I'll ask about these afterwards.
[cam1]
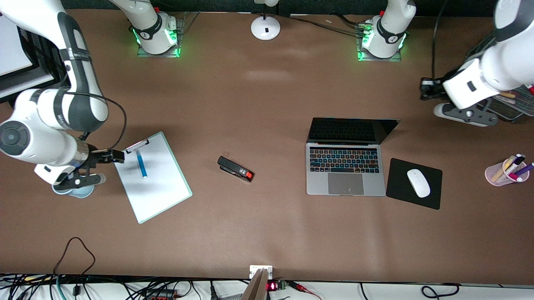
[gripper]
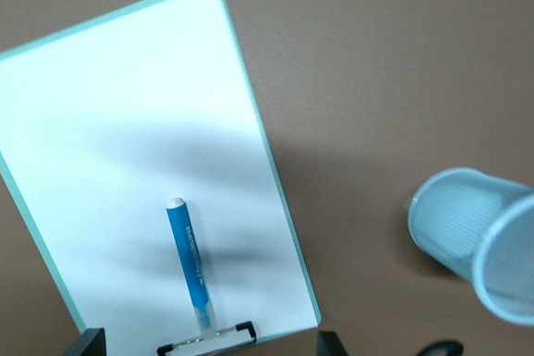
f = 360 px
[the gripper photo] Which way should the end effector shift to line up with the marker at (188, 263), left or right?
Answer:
It's left for the marker at (188, 263).
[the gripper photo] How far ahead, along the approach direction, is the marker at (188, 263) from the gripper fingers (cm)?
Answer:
About 14.8 centimeters along the axis.
